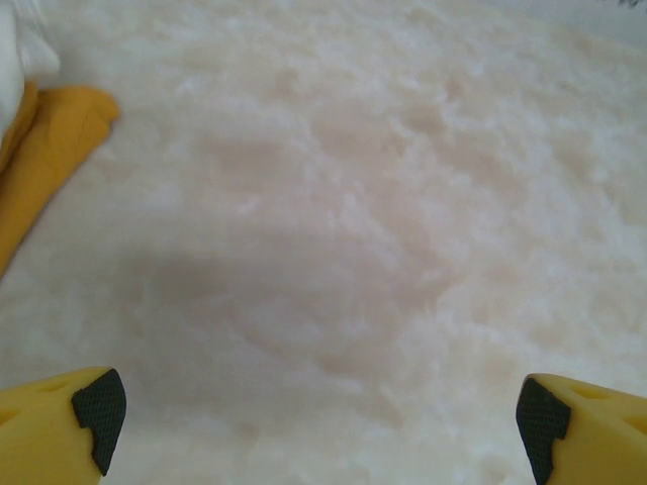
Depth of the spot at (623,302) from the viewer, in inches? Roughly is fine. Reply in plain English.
From the viewpoint of this photo, the spot at (623,302) is 10 in away.
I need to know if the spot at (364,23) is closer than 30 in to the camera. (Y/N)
Y
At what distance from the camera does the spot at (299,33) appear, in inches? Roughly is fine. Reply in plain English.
In camera coordinates, the spot at (299,33) has a depth of 13 in.
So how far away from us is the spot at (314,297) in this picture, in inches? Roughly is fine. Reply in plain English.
In this image, the depth of the spot at (314,297) is roughly 9 in.
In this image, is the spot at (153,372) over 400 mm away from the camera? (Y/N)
N
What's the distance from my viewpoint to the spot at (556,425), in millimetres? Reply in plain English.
Seen from the camera, the spot at (556,425) lies at a depth of 81 mm.
